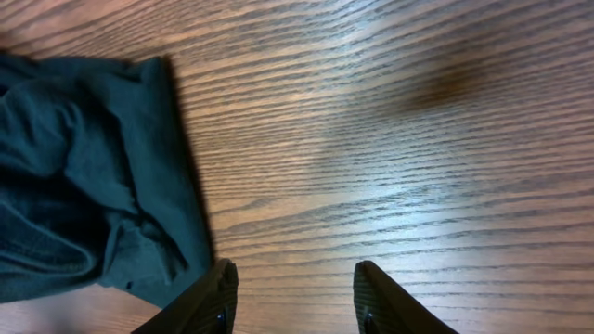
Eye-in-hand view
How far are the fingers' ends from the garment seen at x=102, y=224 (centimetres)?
The separation between the fingertips and the garment seen at x=102, y=224 measures 16.7 cm.
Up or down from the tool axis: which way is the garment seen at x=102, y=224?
In gripper coordinates, the vertical direction toward the garment seen at x=102, y=224 is down.
